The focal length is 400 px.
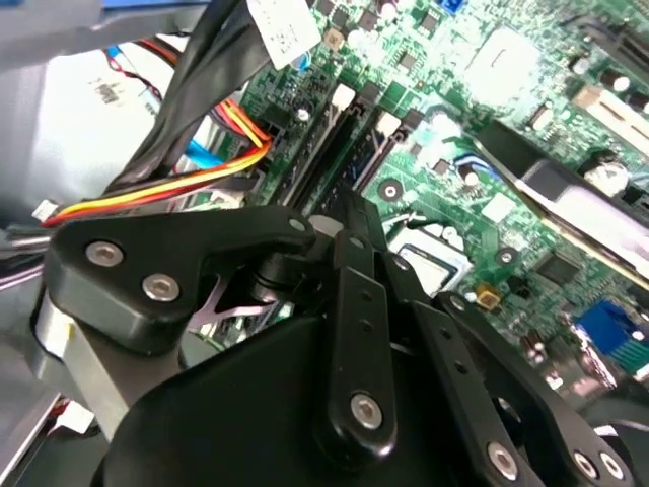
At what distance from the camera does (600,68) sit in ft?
0.533

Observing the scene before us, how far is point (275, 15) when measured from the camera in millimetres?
93

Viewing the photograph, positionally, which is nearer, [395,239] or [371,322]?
[371,322]

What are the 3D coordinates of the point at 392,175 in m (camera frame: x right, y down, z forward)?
(0.033, -0.031, 0.191)

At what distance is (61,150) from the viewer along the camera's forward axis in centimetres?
20.7

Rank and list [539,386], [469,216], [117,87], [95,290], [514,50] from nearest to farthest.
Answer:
[95,290]
[539,386]
[117,87]
[514,50]
[469,216]

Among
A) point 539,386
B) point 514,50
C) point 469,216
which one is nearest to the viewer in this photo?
point 539,386

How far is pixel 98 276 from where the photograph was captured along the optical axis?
6.9 cm

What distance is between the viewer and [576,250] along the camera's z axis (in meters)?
0.211

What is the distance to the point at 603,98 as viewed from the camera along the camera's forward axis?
15.7cm

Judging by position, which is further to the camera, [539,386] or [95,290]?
[539,386]

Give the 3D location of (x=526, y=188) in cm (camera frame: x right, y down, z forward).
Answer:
(6.1, -1.6, 12.1)

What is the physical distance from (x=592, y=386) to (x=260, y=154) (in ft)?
0.703

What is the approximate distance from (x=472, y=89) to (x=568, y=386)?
0.565 feet

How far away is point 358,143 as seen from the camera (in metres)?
0.176

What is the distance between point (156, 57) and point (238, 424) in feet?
0.385

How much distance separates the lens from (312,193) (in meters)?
0.193

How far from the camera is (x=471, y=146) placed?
182mm

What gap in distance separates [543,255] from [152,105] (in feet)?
0.654

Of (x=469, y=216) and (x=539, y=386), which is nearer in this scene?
(x=539, y=386)

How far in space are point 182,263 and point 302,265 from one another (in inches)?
1.52

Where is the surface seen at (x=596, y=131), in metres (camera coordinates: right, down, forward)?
(0.122, -0.049, 0.177)

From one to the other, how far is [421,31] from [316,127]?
0.056 meters
